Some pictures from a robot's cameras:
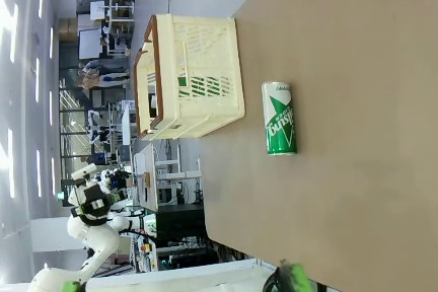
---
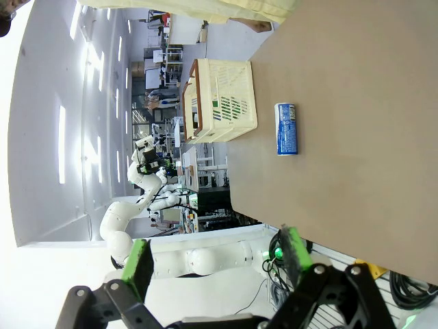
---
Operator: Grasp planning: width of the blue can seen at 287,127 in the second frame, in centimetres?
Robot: 5.3
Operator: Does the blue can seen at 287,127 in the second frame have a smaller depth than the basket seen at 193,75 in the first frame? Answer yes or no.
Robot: yes
